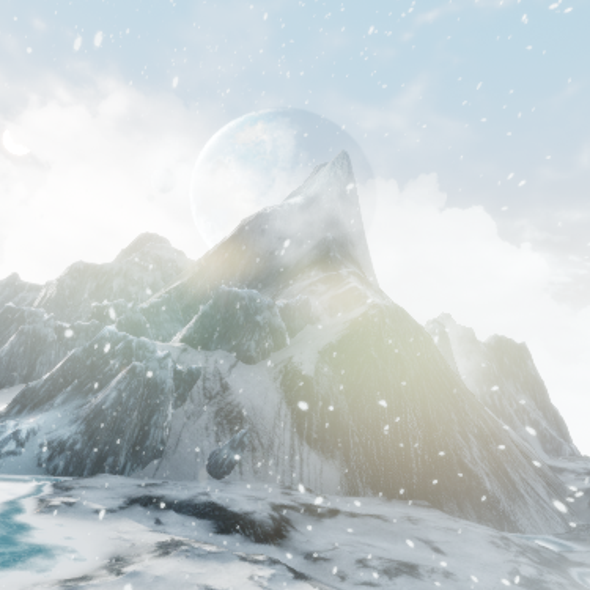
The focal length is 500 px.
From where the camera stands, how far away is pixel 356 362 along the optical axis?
27.3 meters

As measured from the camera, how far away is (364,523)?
1681 centimetres

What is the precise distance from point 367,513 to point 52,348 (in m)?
24.3

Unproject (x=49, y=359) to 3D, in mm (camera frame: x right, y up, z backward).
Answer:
(-16107, -4262, -32269)

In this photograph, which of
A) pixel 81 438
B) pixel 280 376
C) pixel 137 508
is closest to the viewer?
pixel 137 508

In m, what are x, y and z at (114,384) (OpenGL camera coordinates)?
(-7.88, -3.91, -21.55)

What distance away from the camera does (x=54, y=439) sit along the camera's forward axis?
18603 millimetres

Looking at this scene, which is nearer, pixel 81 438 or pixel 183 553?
pixel 183 553

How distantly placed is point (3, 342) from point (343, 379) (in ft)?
73.5

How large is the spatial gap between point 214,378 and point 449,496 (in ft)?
39.8

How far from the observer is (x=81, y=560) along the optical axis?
393 inches

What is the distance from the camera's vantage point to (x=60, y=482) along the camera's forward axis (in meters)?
16.5

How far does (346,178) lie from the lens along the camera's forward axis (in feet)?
192

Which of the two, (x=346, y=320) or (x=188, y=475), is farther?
(x=346, y=320)

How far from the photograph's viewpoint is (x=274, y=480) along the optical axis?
66.9ft

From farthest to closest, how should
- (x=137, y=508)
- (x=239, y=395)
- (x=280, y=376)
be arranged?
(x=280, y=376) > (x=239, y=395) > (x=137, y=508)

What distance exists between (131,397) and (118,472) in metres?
3.16

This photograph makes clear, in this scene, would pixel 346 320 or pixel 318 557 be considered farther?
pixel 346 320

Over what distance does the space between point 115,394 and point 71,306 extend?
62.1m

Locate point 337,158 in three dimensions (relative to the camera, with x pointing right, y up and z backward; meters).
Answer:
(4.99, 16.48, -60.62)

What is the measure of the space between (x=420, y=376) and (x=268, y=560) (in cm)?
1885

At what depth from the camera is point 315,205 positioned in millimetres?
53055

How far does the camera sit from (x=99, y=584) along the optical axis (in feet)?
27.3
